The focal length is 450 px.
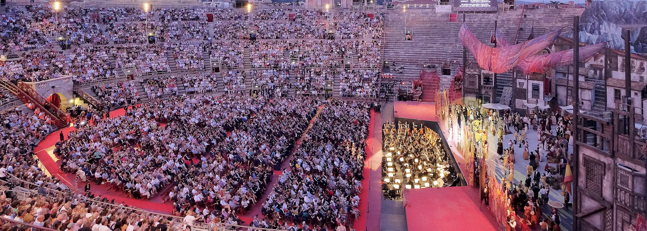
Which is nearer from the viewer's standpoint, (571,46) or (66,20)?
(571,46)

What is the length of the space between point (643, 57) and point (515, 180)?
524 inches

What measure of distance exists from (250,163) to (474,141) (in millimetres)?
9859

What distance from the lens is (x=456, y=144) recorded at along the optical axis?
2159 centimetres

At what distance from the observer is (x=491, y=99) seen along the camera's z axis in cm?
3050

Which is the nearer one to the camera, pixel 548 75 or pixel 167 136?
pixel 167 136

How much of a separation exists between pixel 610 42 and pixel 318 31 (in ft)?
87.0

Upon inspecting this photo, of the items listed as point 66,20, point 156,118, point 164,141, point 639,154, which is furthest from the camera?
point 66,20

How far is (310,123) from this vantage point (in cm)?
2842

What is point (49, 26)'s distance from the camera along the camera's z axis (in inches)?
1548

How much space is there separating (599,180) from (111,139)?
67.4ft

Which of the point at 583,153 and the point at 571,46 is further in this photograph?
the point at 571,46

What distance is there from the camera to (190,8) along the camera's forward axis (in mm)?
51312

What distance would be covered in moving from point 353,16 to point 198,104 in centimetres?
2526

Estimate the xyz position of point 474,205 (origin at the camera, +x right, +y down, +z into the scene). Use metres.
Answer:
(5.05, 2.99, 14.85)

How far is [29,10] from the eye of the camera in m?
41.0

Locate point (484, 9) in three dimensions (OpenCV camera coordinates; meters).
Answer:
(16.87, -11.12, 46.81)

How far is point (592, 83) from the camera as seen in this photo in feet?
86.7

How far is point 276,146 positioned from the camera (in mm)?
21266

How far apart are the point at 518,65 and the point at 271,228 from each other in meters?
17.7

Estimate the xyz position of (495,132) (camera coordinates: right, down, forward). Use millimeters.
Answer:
(9452, 944, 24484)

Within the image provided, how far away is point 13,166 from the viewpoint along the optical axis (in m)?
16.4

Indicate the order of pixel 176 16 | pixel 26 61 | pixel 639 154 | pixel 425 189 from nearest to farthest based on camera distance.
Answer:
pixel 639 154 < pixel 425 189 < pixel 26 61 < pixel 176 16
